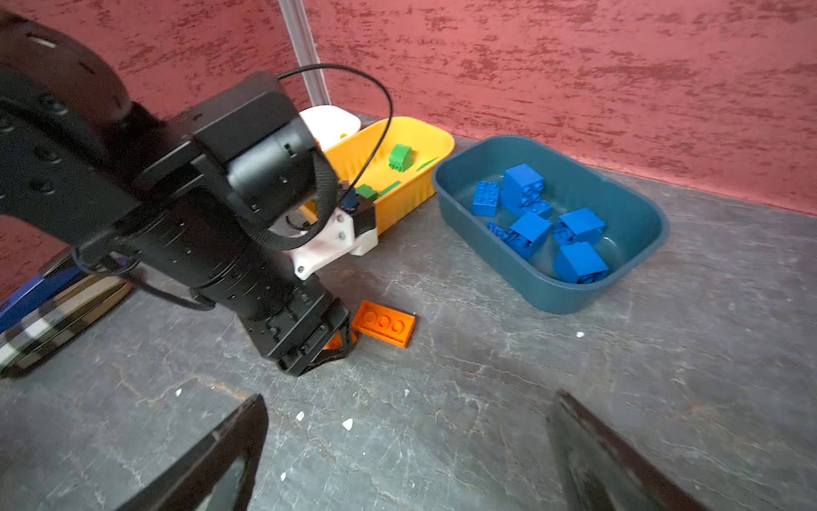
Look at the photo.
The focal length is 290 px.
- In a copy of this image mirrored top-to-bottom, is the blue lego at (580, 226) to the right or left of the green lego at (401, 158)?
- Right.
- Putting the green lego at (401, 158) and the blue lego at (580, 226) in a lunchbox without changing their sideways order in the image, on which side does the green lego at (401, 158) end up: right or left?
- Left.
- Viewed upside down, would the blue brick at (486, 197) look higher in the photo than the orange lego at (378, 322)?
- No.
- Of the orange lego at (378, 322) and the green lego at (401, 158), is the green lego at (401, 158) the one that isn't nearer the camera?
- Yes.
